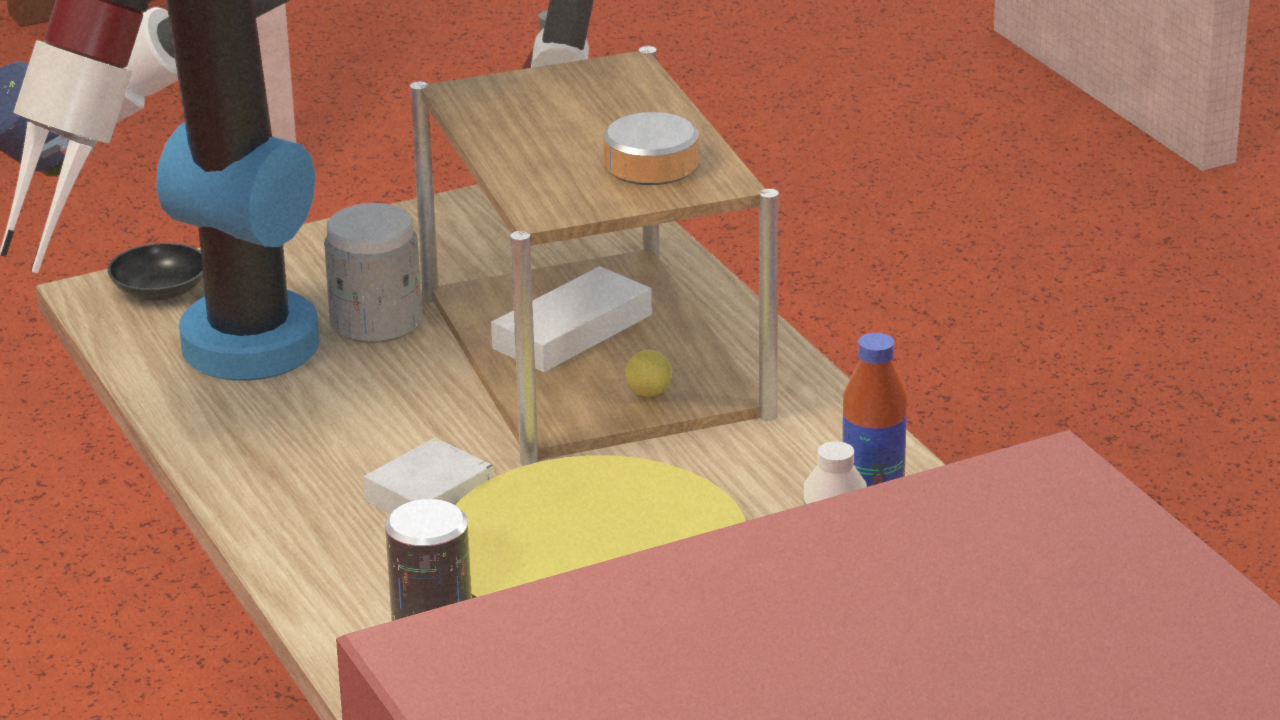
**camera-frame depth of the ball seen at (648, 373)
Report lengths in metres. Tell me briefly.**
I'd estimate 2.91 meters.

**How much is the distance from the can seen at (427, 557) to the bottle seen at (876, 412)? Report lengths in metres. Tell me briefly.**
Just about 0.42 meters.

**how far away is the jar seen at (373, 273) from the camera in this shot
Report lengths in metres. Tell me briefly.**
Looks like 3.02 meters.

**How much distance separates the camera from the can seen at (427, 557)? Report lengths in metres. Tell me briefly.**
It's roughly 2.54 meters from the lens.

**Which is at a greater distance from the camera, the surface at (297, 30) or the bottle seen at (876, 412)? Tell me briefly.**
I think the surface at (297, 30).

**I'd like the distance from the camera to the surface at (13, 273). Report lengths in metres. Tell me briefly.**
Looks like 4.54 meters.

